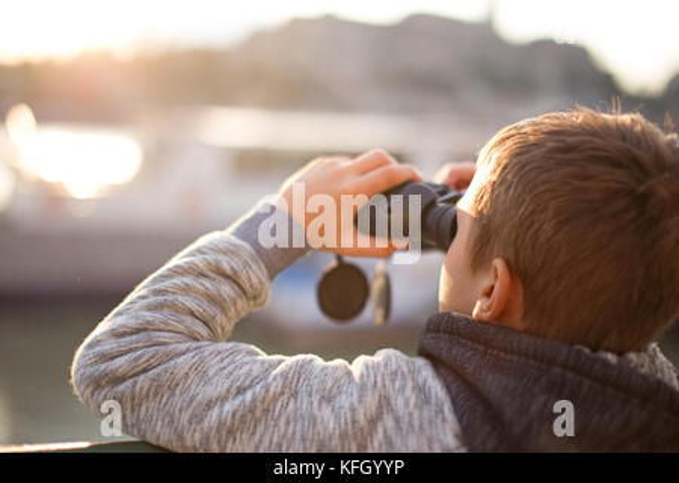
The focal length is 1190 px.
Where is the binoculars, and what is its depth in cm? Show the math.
Location: (370, 221)
Edge pixels: (326, 314), (444, 184)
Size in pixels = √((444 − 326)² + (314 − 184)²) = 176 px
Actual size ≈ 15.0 cm
Distance = focal length × actual size ÷ size in pixels = 1190 × 15.0 ÷ 176 = 101.4 cm
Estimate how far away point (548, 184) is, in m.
0.857
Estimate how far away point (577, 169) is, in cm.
85.0
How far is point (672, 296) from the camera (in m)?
0.863
